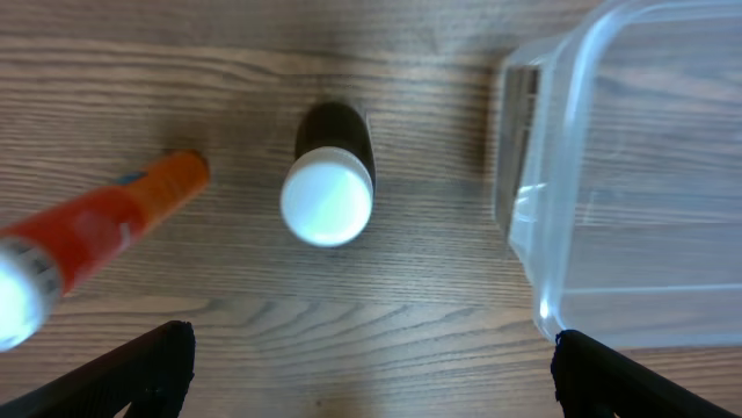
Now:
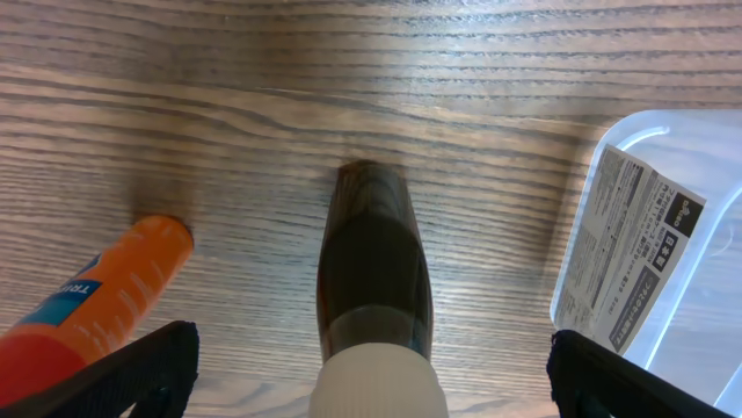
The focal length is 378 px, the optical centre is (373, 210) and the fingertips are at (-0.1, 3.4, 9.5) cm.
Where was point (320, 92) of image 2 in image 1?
[298, 46]
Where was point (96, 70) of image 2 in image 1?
[140, 39]
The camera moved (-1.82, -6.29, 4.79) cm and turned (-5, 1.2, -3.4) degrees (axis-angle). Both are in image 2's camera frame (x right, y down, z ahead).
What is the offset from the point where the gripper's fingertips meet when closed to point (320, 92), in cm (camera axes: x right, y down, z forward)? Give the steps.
Same point in image 1: (298, 46)
Lens distortion: small
Corrected for the turn = (298, 46) rotated by (5, -1.2, 3.4) degrees = (298, 0)
Disparity in y = 0 - 92 = -92 px
Pixels from centre = 0 - 210 = -210 px
Depth = (focal length · move down - pixels from centre · move ahead) / disparity = (378 · (-6.29) - (-210) · 4.79) / (-92) = (-2377.62 - (-1005.9)) / (-92) = -1371.72 / (-92) = 14.9 cm
Right of the camera = (x - centre x) · depth / focal length = (320 - 373) · 14.9 / 378 = -2.1 cm
Down from the camera = (y - centre y) · depth / focal length = (92 - 210) · 14.9 / 378 = -4.7 cm
From the fingertips = (right, down, depth) - fingertips = (-2.1, -4.7, 14.9) - (-0.1, 3.4, 9.5) = (-2.0, -8.1, 5.4) cm
Between the fingers? no
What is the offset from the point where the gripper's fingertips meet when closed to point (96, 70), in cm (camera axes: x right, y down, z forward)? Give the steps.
Same point in image 1: (140, 39)
Lens distortion: small
Corrected for the turn = (140, 39) rotated by (5, -1.2, 3.4) degrees = (130, -20)
Disparity in y = -20 - 70 = -90 px
Pixels from centre = -20 - 210 = -230 px
Depth = (focal length · move down - pixels from centre · move ahead) / disparity = (378 · (-6.29) - (-230) · 4.79) / (-90) = (-2377.62 - (-1101.7)) / (-90) = -1275.92 / (-90) = 14.2 cm
Right of the camera = (x - centre x) · depth / focal length = (96 - 373) · 14.2 / 378 = -10.4 cm
Down from the camera = (y - centre y) · depth / focal length = (70 - 210) · 14.2 / 378 = -5.3 cm
From the fingertips = (right, down, depth) - fingertips = (-10.4, -5.3, 14.2) - (-0.1, 3.4, 9.5) = (-10.3, -8.7, 4.7) cm
Between the fingers? no
